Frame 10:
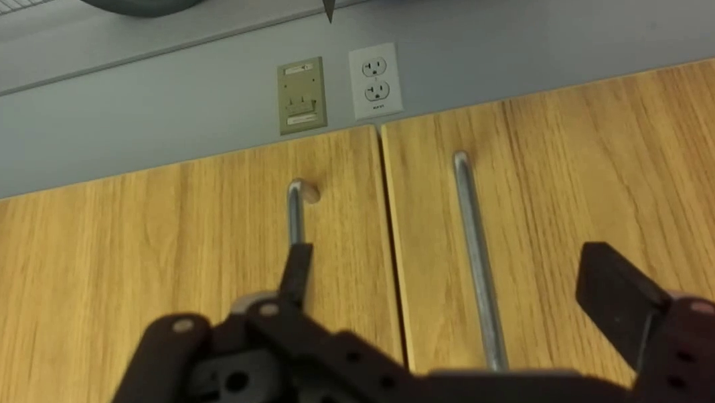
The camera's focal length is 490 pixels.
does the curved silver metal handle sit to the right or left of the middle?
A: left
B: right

B

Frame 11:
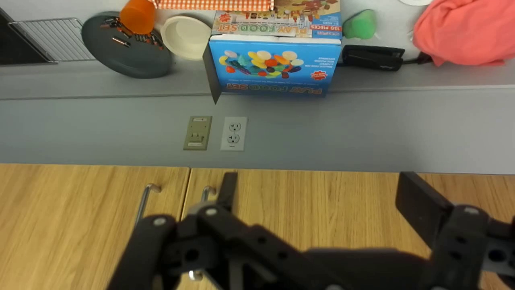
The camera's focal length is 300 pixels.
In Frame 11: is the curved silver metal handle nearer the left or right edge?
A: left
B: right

A

